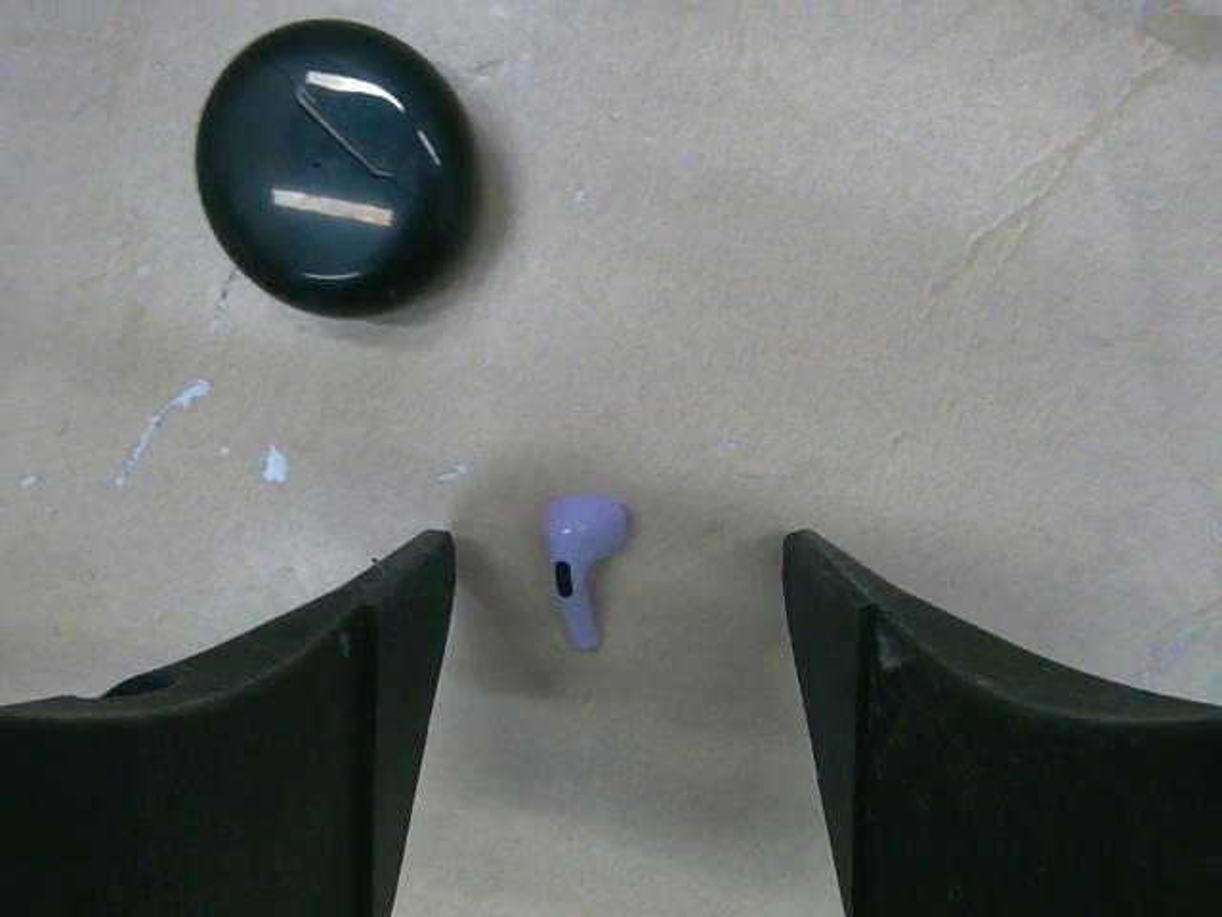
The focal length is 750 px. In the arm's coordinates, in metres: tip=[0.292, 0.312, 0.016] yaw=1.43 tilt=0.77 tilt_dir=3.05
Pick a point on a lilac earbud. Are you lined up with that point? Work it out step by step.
Lilac earbud: pixel (579, 564)
Going straight down, the gripper lands at: (617, 548)
Gap right in the picture ≈ -0.008 m
Gap up in the picture ≈ -0.002 m
Picture right, in the arm's axes = (cos(yaw), sin(yaw)) = (cos(1.43), sin(1.43)) = (0.140, 0.990)
Picture up, in the arm's axes = (-sin(yaw), cos(yaw)) = (-0.990, 0.140)
Move = gap right * picture right + gap up * picture up = -0.008 * (0.140, 0.990) + (-0.002) * (-0.990, 0.140) = (0.001, -0.008) m
Target = tip + move = (0.292, 0.312) + (0.001, -0.008) = (0.293, 0.304) m
Length of the move = sqrt(0.001^2 + (-0.008)^2) = 0.008 m
Lined up (within 0.02 m)? 0.008 < 0.02, so yes
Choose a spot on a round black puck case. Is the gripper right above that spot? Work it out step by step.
Round black puck case: pixel (335, 165)
Going straight down, the gripper lands at: (617, 548)
Gap right in the picture ≈ -0.045 m
Gap up in the picture ≈ 0.069 m
Picture right, in the arm's axes = (cos(yaw), sin(yaw)) = (cos(1.43), sin(1.43)) = (0.140, 0.990)
Picture up, in the arm's axes = (-sin(yaw), cos(yaw)) = (-0.990, 0.140)
Move = gap right * picture right + gap up * picture up = -0.045 * (0.140, 0.990) + 0.069 * (-0.990, 0.140) = (-0.075, -0.035) m
Target = tip + move = (0.292, 0.312) + (-0.075, -0.035) = (0.217, 0.277) m
Length of the move = sqrt((-0.075)^2 + (-0.035)^2) = 0.083 m
Lined up (within 0.02 m)? 0.083 >= 0.02, so no
